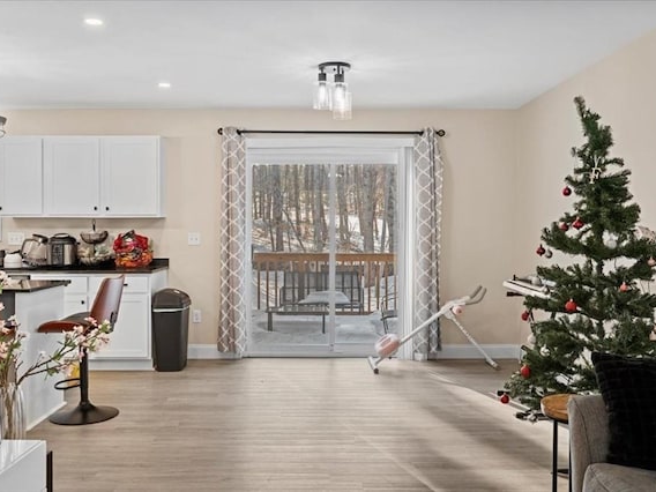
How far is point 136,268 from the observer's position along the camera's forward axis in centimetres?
596

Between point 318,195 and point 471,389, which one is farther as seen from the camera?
point 318,195

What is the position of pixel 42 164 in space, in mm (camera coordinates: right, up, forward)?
(-2793, 795, 6119)

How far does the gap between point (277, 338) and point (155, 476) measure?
11.0ft

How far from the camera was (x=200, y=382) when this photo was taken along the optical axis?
213 inches

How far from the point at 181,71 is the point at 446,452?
3354 millimetres

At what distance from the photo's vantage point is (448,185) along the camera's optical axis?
644 centimetres

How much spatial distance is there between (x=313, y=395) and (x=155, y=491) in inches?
78.8

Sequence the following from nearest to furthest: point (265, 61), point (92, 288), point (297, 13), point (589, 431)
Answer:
point (589, 431)
point (297, 13)
point (265, 61)
point (92, 288)

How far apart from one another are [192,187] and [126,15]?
9.46ft

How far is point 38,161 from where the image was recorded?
6114mm

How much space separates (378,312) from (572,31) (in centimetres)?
353

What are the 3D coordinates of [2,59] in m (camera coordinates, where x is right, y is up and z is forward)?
(-2.34, 1.34, 4.49)

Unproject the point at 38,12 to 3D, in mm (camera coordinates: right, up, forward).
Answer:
(-1639, 1325, 3547)

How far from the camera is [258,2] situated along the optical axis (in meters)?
3.43

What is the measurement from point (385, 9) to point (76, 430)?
10.7ft

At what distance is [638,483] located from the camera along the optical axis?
7.05ft

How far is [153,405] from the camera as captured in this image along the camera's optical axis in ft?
15.4

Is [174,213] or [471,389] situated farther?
[174,213]

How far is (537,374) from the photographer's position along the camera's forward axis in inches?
129

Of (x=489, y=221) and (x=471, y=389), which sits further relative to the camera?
(x=489, y=221)

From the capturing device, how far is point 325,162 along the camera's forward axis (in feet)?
21.7

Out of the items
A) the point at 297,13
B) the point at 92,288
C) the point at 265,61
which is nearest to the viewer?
the point at 297,13
